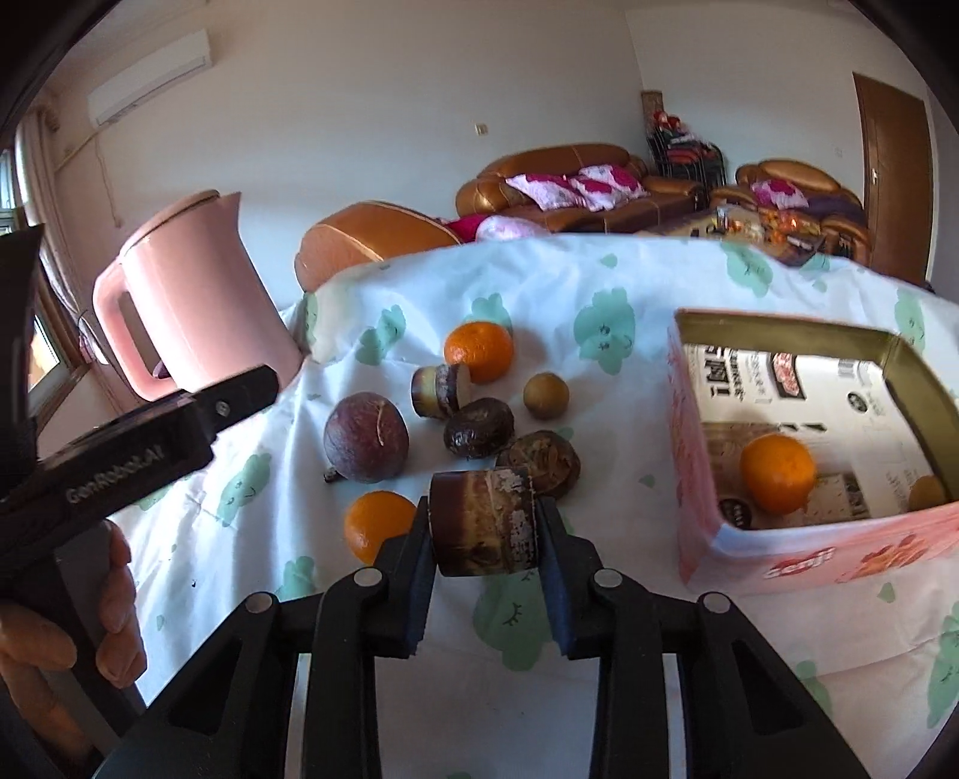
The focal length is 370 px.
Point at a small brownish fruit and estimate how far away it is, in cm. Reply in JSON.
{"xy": [544, 393], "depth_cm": 20.6}
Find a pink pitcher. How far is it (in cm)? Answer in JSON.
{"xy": [211, 320], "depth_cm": 25.7}
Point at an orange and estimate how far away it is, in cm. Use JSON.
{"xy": [381, 515], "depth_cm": 15.2}
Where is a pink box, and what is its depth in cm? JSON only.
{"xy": [720, 555], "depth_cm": 9.6}
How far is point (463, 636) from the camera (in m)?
0.127
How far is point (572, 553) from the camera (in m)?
0.085
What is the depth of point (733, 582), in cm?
10.3
